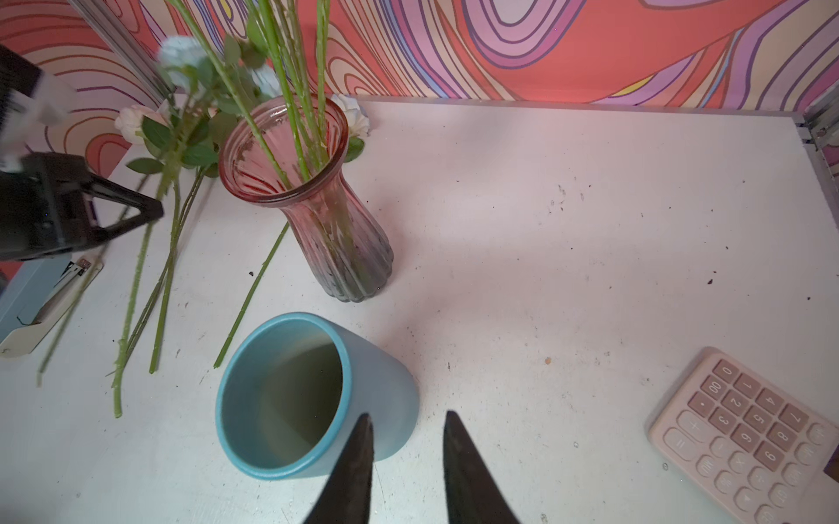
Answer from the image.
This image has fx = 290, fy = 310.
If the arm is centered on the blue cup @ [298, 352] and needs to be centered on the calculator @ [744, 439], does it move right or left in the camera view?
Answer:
right
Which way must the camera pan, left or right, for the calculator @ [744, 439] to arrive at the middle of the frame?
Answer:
right
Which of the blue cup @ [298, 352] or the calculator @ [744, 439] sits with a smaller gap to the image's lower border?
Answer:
the calculator
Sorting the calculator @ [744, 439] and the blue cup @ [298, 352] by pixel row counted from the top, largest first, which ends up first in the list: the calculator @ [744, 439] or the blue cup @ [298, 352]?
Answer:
the calculator
